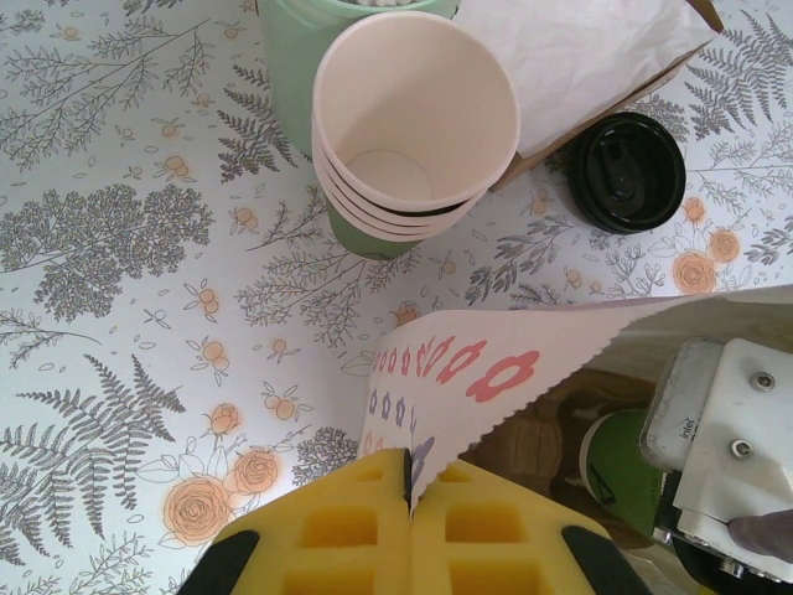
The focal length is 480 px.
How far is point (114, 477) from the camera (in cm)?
29.7
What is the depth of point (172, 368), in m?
0.313
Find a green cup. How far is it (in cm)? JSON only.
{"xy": [301, 27], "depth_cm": 22.4}
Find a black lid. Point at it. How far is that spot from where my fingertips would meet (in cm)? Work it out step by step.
Where the fingertips would meet: pixel (410, 475), depth ≈ 9.4 cm
Black lid: pixel (626, 172), depth ≈ 37.5 cm
Forward = object depth − fingertip depth = 37.5 − 9.4 = 28.1 cm
Right of the fingertips ≈ 17.4 cm
Down from the fingertips ≈ -13.2 cm
Straight-line distance = √(forward² + right² + down²) = √(28.1² + 17.4² + (-13.2)²) = 35.6 cm
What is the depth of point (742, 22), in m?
0.442
